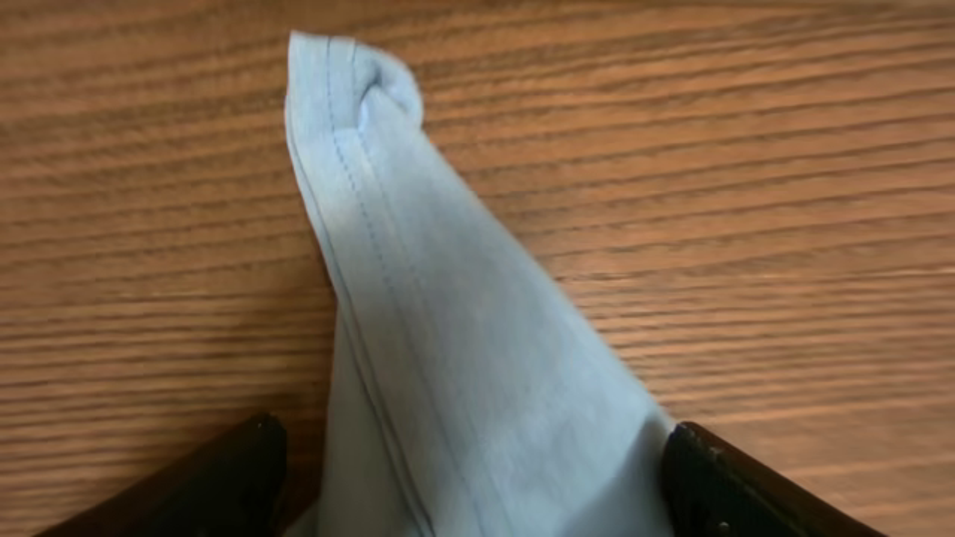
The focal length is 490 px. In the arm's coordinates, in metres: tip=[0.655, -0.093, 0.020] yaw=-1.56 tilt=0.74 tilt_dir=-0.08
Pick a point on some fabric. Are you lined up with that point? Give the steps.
Fabric: at (499, 427)
Spot straight below the gripper: (470, 437)
Error right in the image: about 0.007 m
Error up in the image: about 0.002 m
Image right, in the arm's axes = (cos(yaw), sin(yaw)) = (cos(-1.56), sin(-1.56)) = (0.011, -1.000)
Image up, in the arm's axes = (-sin(yaw), cos(yaw)) = (1.000, 0.011)
Move = error right * image right + error up * image up = 0.007 * (0.011, -1.000) + 0.002 * (1.000, 0.011) = (0.002, -0.007) m
Target = tip + move = (0.655, -0.093) + (0.002, -0.007) = (0.657, -0.100) m
Length of the move = sqrt(0.002^2 + (-0.007)^2) = 0.007 m
Lined up (within 0.02 m)? 0.007 < 0.02, so yes
